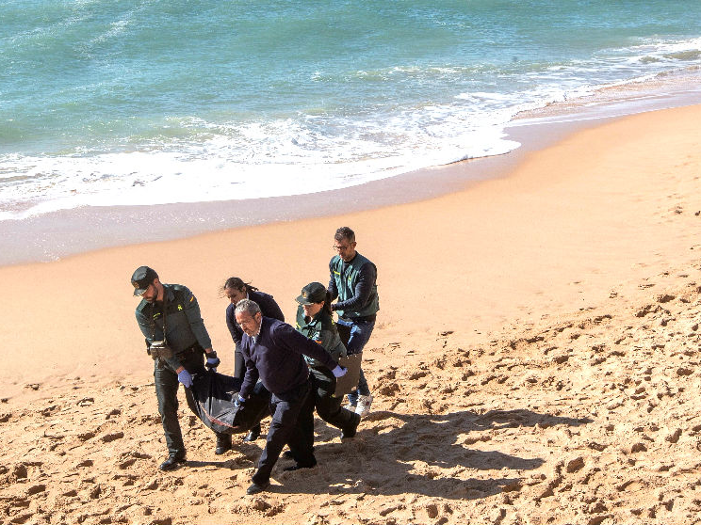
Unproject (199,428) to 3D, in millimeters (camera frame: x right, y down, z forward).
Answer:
(-1209, 1330, 6860)

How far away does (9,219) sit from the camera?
13.1 metres

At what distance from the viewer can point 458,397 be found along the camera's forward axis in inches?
278

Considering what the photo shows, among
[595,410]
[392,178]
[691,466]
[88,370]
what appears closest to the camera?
[691,466]

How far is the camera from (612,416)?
627cm

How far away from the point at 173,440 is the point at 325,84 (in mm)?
18088

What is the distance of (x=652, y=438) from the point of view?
5.84 meters

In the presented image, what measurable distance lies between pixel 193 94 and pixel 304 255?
12471 millimetres

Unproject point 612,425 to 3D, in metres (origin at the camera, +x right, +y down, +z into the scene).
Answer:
(1.89, 1.17, 6.11)

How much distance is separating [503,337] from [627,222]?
3835 millimetres

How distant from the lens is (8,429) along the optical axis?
7.19 m

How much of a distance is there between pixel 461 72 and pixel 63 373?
18262 mm

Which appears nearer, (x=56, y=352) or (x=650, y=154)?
(x=56, y=352)

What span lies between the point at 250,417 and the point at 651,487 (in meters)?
2.67

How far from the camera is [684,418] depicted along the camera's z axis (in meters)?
6.05

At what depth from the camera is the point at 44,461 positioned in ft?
21.4

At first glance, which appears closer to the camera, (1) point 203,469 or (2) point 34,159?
(1) point 203,469

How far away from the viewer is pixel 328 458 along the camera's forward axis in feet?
20.1

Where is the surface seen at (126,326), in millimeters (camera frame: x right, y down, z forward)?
(-2396, 681, 9203)

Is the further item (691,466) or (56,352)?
(56,352)

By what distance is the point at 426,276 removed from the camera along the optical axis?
33.2 feet

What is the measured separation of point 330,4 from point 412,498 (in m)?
29.6

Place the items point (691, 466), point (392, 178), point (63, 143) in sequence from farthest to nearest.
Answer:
point (63, 143) > point (392, 178) > point (691, 466)
